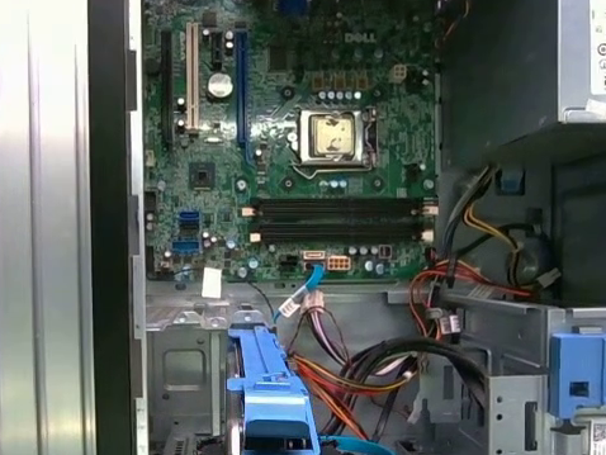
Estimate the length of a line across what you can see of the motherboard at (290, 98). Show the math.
Real size ≈ 22.4 cm
Opposite edges: (290, 0), (290, 279)
Apparent size = 279 - 0 = 279 px
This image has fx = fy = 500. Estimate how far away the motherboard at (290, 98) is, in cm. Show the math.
Depth = focal length × real size / apparent size = 500 × 22.4 / 279 = 40.1 cm
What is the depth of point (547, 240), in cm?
42.6
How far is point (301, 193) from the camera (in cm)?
41.4
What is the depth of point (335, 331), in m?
0.426
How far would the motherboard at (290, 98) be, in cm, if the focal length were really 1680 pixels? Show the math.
Depth = focal length × real size / apparent size = 1680 × 22.4 / 279 = 134.9 cm
